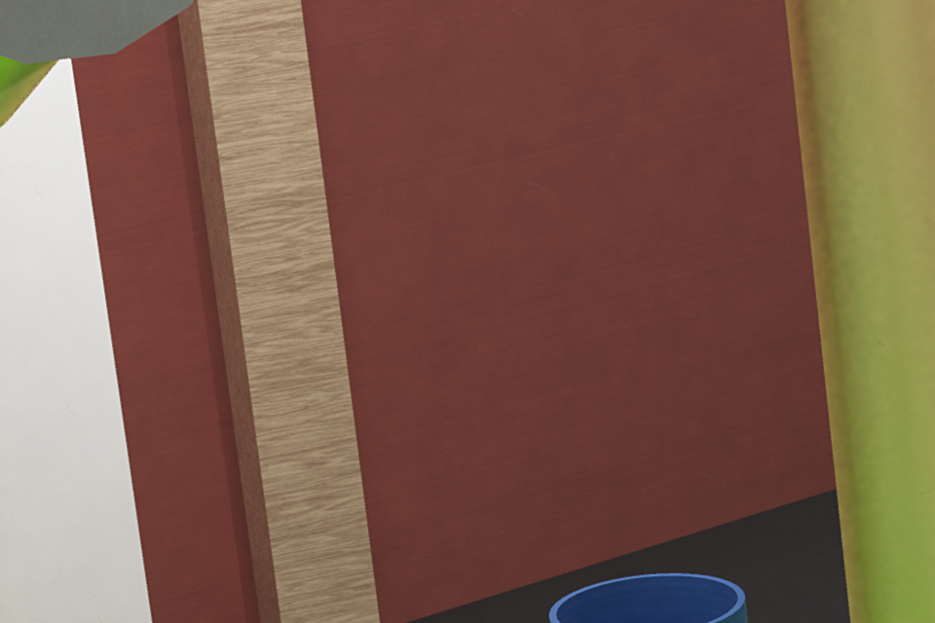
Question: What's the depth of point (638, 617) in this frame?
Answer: The z-distance from the camera to point (638, 617) is 1.43 meters.

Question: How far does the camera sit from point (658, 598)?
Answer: The camera is separated from point (658, 598) by 1.43 meters.

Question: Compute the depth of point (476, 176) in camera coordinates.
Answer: The distance from the camera to point (476, 176) is 4.71 meters.

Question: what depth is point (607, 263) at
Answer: Point (607, 263) has a depth from the camera of 4.85 meters.

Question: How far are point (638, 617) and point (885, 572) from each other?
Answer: Point (638, 617) and point (885, 572) are 0.47 meters apart.

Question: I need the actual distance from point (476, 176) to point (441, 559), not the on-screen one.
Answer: The estimated distance from point (441, 559) to point (476, 176) is 0.57 meters.

